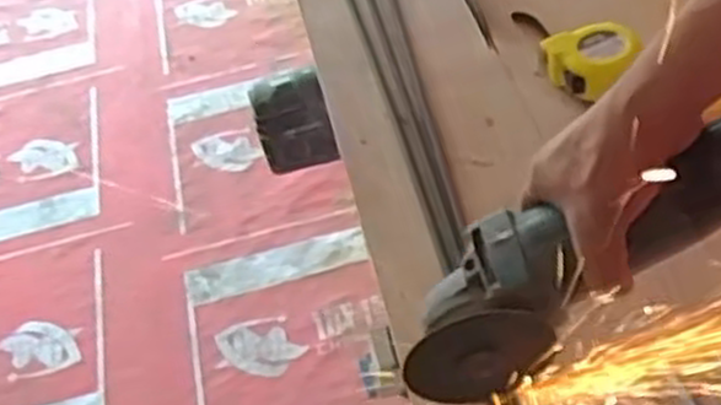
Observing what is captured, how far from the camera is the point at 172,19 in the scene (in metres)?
2.38

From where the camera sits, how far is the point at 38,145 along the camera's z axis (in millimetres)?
2067

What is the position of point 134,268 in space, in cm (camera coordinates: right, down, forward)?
(-41.5, 12.0, 180.9)

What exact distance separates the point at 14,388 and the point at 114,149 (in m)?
0.56

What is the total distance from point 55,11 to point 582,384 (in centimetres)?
206.3

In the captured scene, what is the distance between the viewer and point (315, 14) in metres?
0.92

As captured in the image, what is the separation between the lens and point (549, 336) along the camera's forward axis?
577 mm

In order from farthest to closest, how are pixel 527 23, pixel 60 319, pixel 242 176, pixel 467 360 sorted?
pixel 242 176, pixel 60 319, pixel 527 23, pixel 467 360

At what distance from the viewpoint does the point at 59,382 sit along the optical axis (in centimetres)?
165.8

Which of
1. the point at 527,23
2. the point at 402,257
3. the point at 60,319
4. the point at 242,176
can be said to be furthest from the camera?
the point at 242,176

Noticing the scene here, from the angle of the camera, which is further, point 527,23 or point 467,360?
point 527,23

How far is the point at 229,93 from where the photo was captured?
215.6cm

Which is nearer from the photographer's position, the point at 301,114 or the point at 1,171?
the point at 301,114

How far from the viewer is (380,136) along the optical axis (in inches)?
31.82

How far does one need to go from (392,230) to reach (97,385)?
3.541 feet

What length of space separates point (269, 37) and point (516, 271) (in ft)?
5.97

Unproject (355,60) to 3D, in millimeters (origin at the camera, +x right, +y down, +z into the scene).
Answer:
(-4, -129, 888)

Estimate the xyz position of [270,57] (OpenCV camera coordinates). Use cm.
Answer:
(-20.9, -34.0, 227.8)

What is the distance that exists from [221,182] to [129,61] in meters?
0.49

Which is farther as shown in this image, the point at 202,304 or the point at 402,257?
the point at 202,304

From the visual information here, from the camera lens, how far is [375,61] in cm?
88.4

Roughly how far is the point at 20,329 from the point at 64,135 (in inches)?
19.88

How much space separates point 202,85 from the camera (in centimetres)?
219.1
